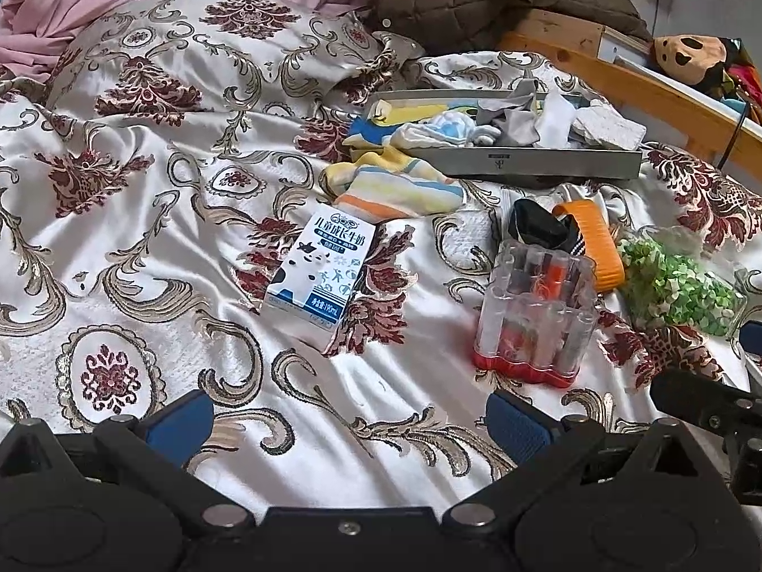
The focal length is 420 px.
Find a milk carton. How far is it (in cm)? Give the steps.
Position in the image: (321, 270)
Opposite edges: (285, 256), (353, 291)
Apparent size = √((353 − 285)² + (291 − 256)²) = 76 px
Real size ≈ 5.4 cm
Depth = focal length × real size / apparent size = 420 × 5.4 / 76 = 29.8 cm
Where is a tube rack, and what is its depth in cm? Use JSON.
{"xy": [537, 320], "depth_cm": 24.5}
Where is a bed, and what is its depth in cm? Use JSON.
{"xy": [130, 263], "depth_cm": 29.0}
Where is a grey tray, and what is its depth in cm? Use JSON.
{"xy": [531, 162], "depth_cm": 42.9}
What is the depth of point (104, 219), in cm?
31.9
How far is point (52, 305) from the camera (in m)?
0.231
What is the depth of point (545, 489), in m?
0.065
